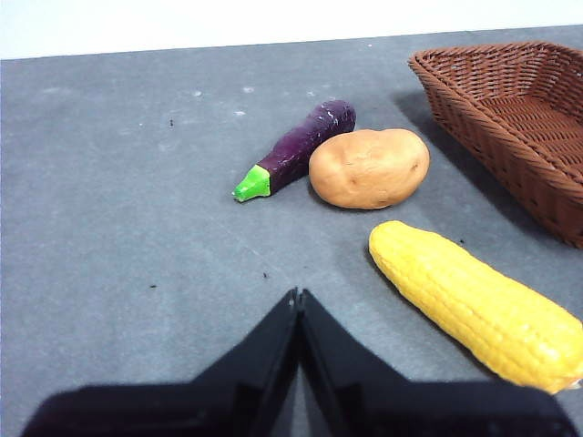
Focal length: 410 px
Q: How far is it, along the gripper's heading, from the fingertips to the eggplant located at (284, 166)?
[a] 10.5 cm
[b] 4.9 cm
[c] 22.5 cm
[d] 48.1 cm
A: c
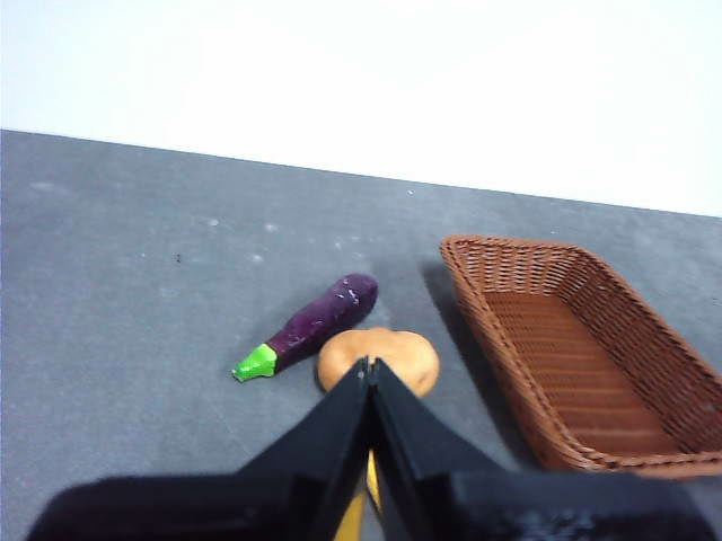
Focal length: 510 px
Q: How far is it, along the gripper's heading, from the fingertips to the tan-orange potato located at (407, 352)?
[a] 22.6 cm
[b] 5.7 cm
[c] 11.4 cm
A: a
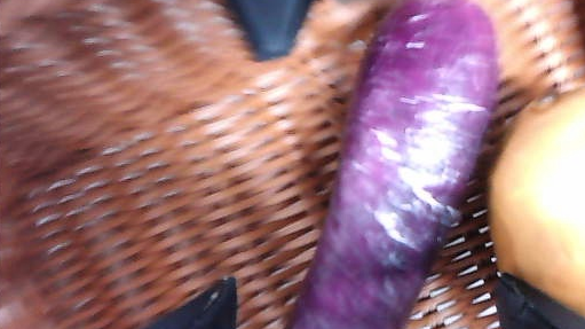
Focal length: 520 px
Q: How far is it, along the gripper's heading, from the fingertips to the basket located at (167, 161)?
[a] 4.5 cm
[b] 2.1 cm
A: a
